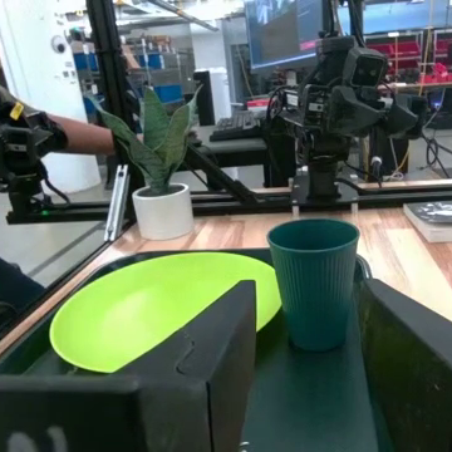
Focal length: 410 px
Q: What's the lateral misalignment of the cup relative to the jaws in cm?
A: Right: 2.4 centimeters.
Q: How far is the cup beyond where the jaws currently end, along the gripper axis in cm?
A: Approx. 20.6 centimeters.
